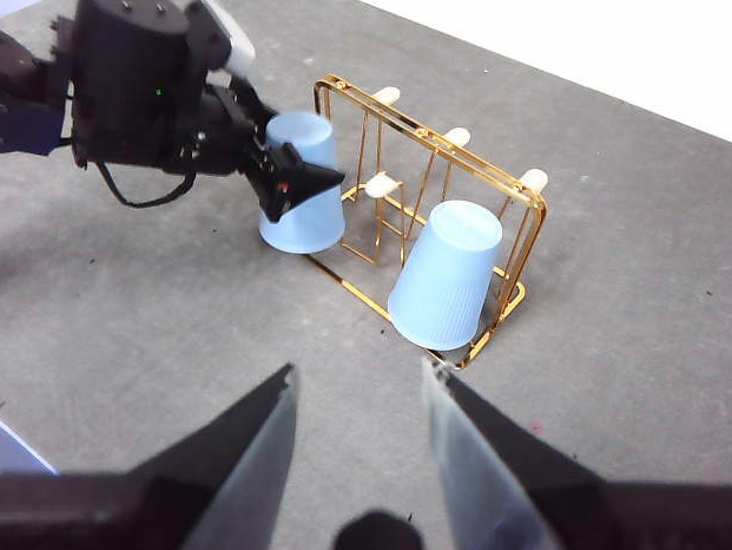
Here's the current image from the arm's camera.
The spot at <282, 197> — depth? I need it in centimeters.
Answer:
42.5
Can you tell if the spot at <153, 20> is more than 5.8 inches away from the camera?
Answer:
Yes
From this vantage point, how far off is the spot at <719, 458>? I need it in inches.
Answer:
17.7
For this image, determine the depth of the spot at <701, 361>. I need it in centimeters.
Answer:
50.4
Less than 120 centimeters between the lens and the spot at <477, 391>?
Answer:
Yes
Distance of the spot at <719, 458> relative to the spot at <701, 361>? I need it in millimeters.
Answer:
94
